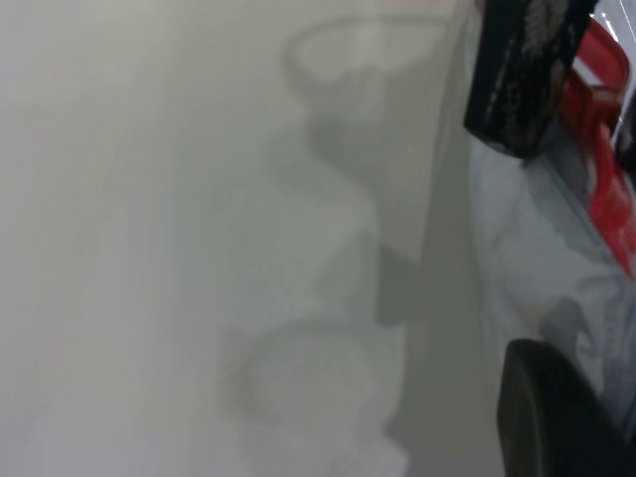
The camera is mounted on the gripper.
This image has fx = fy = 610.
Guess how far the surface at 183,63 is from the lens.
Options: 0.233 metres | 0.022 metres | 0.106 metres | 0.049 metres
0.233 metres
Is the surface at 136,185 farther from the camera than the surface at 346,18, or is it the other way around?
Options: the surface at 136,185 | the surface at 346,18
the surface at 346,18
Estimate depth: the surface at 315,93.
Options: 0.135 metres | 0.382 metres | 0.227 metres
0.227 metres
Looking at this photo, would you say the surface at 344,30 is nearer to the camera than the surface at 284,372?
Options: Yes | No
No
